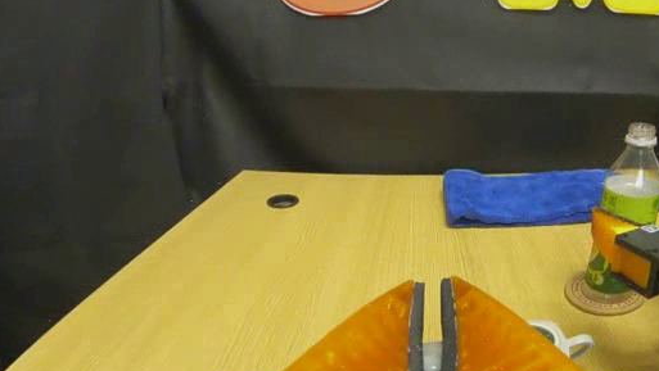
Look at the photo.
Find the depth of the spot at pixel (571, 51).
[a] 2.8 inches
[b] 5.7 inches
[c] 23.1 inches
[d] 11.4 inches
c
Camera distance of the spot at pixel (240, 75)?
[a] 19.6 inches
[b] 31.9 inches
b
So how far away from us is the spot at pixel (168, 46) in this picture?
[a] 7.3 inches
[b] 15.4 inches
[c] 32.2 inches
[d] 67.3 inches
c
I want to know how far the spot at pixel (204, 36) is from the camera.
[a] 52.0 inches
[b] 31.7 inches
b
Depth of the spot at pixel (375, 140) from the viewer?
[a] 50.7 inches
[b] 10.9 inches
[c] 30.4 inches
[d] 18.2 inches
c
What distance is the spot at pixel (95, 111) from the camera at?
[a] 10.3 inches
[b] 28.7 inches
[c] 6.2 inches
[d] 17.2 inches
b
What's the camera depth reading for the spot at pixel (105, 108)?
[a] 118.0 inches
[b] 46.6 inches
[c] 29.3 inches
[d] 74.2 inches
c
